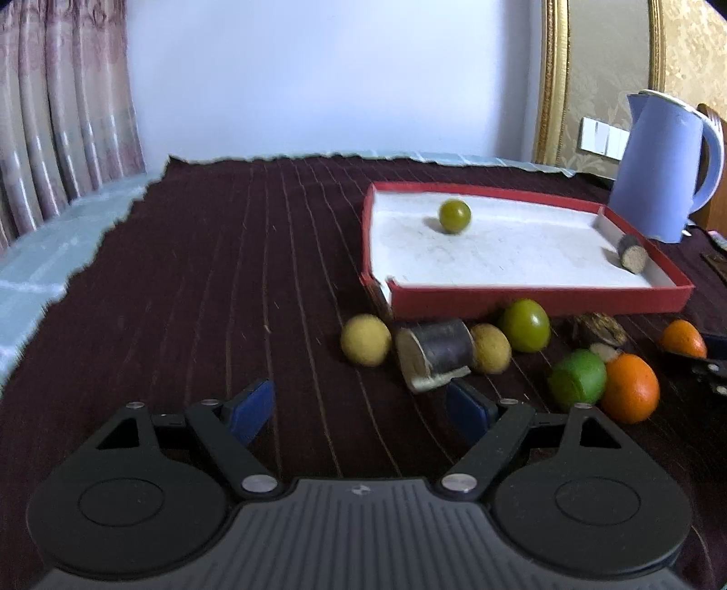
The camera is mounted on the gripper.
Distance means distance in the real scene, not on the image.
Euclidean distance the spot at (642, 227) to the spot at (114, 295): 66 cm.
measured depth of the spot at (184, 111): 81 cm.
the spot at (516, 404) to the spot at (166, 407) straight line: 17 cm.
